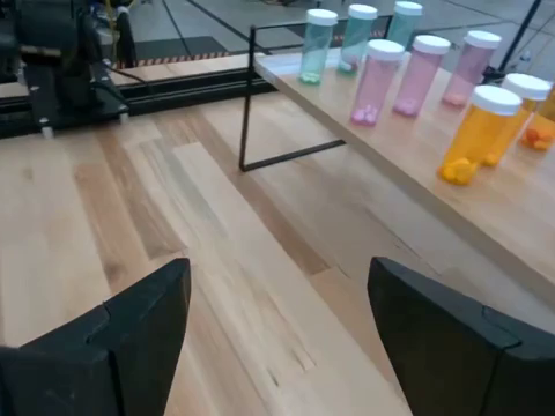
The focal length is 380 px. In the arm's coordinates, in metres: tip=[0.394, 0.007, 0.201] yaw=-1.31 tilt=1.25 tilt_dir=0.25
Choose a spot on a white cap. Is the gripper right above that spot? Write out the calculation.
White cap: at (493, 98)
Going straight down, the gripper lands: below the picture
Offset right in the picture ≈ 0.140 m
Offset up in the picture ≈ 0.143 m
Picture right, in the arm's axes = (cos(yaw), sin(yaw)) = (cos(-1.31), sin(-1.31)) = (0.258, -0.966)
Picture up, in the arm's axes = (-sin(yaw), cos(yaw)) = (0.966, 0.258)
Move = offset right × picture right + offset up × picture up = 0.140 × (0.258, -0.966) + 0.143 × (0.966, 0.258) = (0.174, -0.098) m
New position = tip + move = (0.394, 0.007) + (0.174, -0.098) = (0.568, -0.091) m
Length of the move = √(0.174² + (-0.098)²) = 0.200 m
Lined up (within 0.02 m)? 0.200 ≥ 0.02, so no
